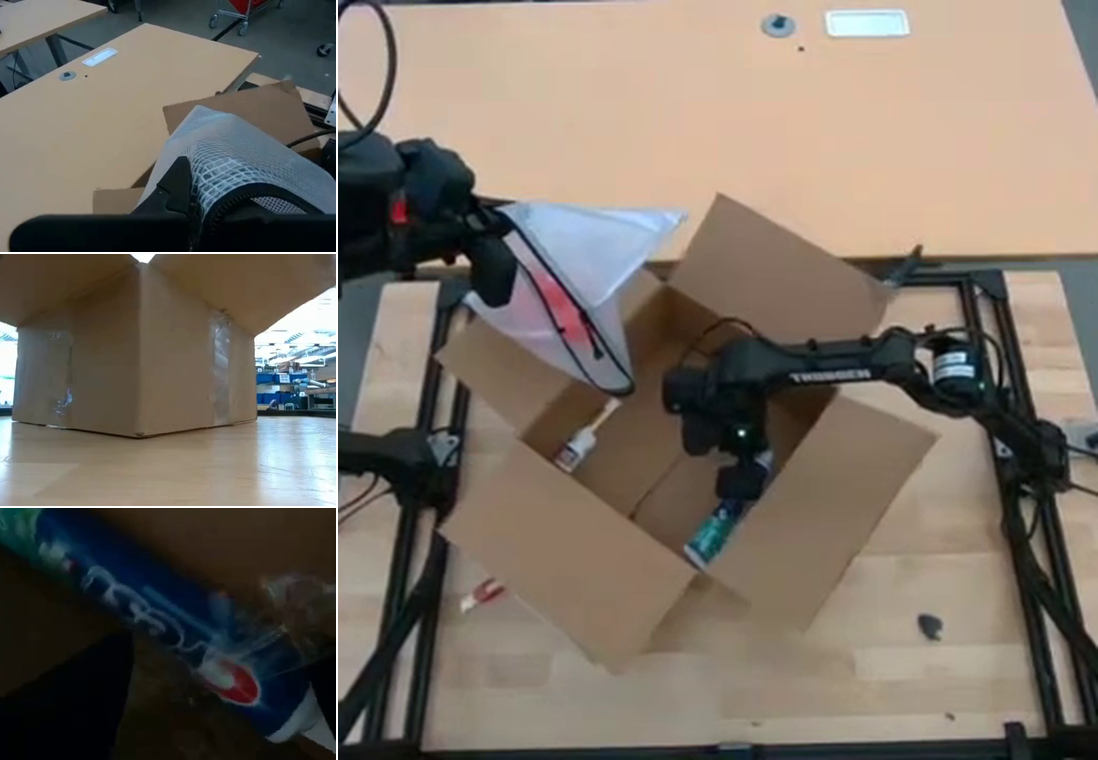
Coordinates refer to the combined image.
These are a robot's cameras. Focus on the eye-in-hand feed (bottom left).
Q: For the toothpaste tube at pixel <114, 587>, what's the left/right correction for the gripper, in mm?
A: It comes to 38 mm left.
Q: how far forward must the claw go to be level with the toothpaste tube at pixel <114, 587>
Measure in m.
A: The toothpaste tube at pixel <114, 587> is 0.023 m ahead.
